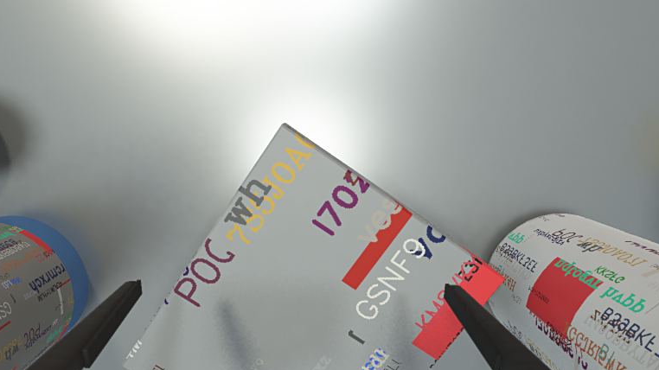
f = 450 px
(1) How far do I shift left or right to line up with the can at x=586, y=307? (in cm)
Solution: It's 9.7 cm right.
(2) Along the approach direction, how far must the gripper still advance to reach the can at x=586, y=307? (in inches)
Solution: 0.8 in forward.
